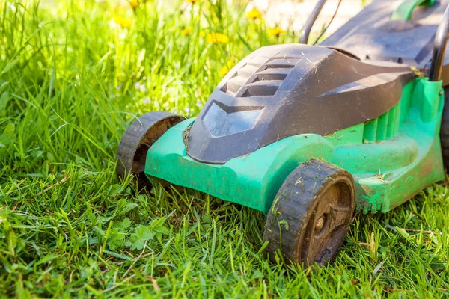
**Estimate how far the black rubber tire seen at column 310, row 214 lies from the green plastic housing seen at column 354, row 150 in the physical scene. (Unit: cm) Digits only.**
21.2

**Given the black rubber tire seen at column 310, row 214 and the green plastic housing, return the one farther from the camera.**
green plastic housing

